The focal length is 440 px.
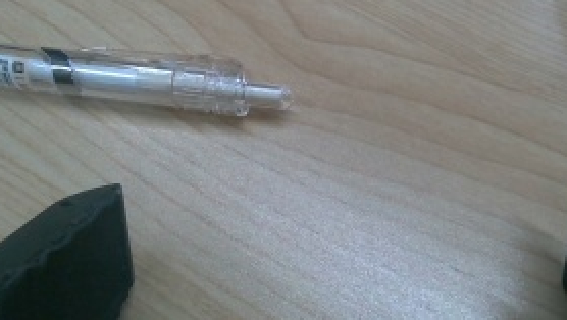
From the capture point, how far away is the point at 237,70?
0.374ft

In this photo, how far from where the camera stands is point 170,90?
112 millimetres

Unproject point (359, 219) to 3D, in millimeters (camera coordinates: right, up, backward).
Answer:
(18, -14, -101)

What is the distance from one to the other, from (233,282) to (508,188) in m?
0.068

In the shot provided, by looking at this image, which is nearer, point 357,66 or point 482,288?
point 482,288

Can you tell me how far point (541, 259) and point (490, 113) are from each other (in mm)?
39

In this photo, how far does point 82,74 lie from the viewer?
11.4 centimetres

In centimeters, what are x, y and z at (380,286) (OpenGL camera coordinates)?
(2.1, -2.7, -9.4)

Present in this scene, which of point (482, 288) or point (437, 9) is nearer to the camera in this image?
point (482, 288)

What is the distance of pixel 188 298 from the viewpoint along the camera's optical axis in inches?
3.74

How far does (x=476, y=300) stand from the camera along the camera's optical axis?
9.1 cm

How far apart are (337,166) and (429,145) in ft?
0.078

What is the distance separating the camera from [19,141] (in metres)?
0.116

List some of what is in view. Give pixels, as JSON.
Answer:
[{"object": "clear-barrelled pen", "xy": [98, 78]}]

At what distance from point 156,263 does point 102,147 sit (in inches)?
1.37

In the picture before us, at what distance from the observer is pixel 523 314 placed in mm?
89

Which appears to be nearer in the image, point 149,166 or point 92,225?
point 92,225

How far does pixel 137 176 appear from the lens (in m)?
0.110
